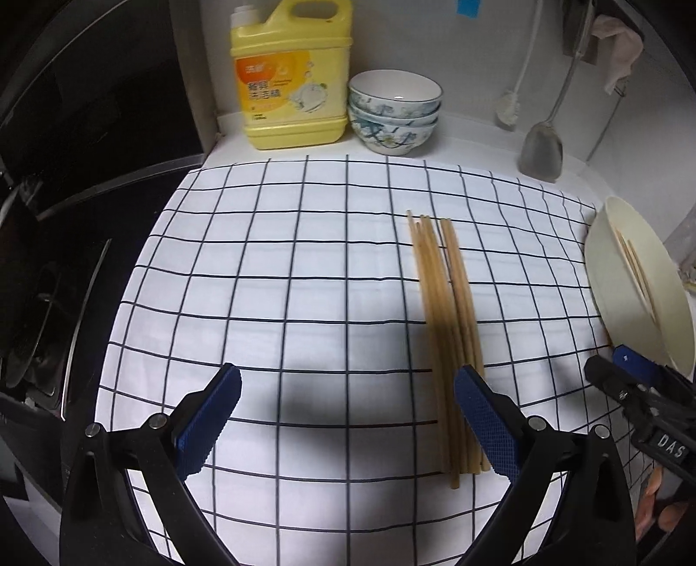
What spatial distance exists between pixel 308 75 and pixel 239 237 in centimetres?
20.3

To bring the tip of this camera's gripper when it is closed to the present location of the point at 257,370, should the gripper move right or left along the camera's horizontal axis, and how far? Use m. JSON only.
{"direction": "left", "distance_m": 0.065}

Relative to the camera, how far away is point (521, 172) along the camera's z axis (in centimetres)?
34.5

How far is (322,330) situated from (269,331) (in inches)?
1.61

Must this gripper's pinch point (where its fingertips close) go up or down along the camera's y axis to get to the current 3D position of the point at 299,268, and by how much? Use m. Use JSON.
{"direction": "up", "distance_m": 0.054}

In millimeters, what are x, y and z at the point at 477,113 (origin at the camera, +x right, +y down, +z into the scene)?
(217, -298, 335)

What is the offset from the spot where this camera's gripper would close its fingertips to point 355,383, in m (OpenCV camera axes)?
(0.006, 0.030, 0.049)

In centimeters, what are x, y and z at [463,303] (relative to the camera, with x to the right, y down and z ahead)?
(9.9, 1.0, 21.3)

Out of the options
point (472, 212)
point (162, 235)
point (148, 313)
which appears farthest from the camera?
point (472, 212)

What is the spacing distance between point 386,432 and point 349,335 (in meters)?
0.076

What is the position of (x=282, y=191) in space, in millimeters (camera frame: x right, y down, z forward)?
(-71, -107, 266)

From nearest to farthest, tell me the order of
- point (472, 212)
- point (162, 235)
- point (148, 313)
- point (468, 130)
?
point (148, 313) → point (162, 235) → point (472, 212) → point (468, 130)

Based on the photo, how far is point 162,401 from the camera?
0.513 ft

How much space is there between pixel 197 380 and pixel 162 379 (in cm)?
3.3

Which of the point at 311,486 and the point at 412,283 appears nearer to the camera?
the point at 311,486

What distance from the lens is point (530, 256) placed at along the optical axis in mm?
249

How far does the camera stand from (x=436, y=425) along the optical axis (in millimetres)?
165

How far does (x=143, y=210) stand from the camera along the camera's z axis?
265 millimetres

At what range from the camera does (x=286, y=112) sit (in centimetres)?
26.7

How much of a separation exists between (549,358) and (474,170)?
0.798 feet

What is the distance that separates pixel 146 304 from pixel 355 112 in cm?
30.7

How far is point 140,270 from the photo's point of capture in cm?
19.5

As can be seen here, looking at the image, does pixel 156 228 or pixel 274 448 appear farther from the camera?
pixel 156 228

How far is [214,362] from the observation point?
18.0cm

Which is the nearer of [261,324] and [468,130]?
[261,324]

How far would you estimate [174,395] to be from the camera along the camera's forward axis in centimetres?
16.1

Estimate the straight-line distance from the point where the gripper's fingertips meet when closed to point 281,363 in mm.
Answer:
74
